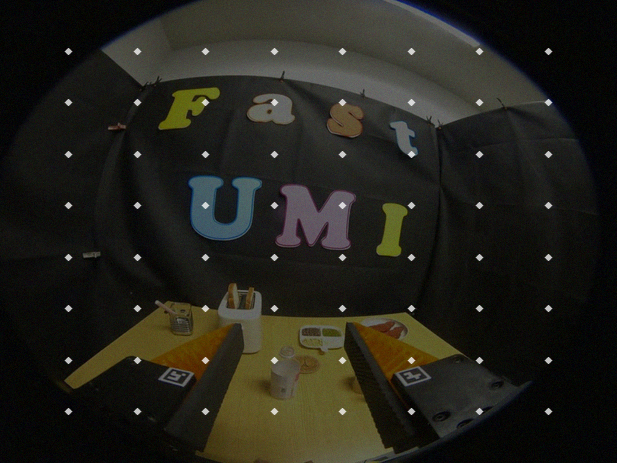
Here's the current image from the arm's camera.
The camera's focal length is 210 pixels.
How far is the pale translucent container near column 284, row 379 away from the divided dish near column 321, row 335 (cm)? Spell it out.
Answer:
thirty-six centimetres
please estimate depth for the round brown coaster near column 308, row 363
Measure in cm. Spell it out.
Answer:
forty-five centimetres
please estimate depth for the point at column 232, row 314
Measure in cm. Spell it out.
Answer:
forty-seven centimetres
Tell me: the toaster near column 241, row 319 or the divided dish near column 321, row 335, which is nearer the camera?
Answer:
the toaster
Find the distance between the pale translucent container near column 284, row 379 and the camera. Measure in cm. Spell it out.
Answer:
twenty-nine centimetres
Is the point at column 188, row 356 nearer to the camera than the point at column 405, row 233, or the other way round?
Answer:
the point at column 188, row 356
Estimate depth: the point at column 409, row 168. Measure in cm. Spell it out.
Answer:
one hundred six centimetres
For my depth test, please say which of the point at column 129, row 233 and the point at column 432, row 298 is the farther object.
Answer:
the point at column 432, row 298
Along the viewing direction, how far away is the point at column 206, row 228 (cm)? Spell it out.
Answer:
seventy-eight centimetres
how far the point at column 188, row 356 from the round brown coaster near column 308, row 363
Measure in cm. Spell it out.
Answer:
fifty centimetres
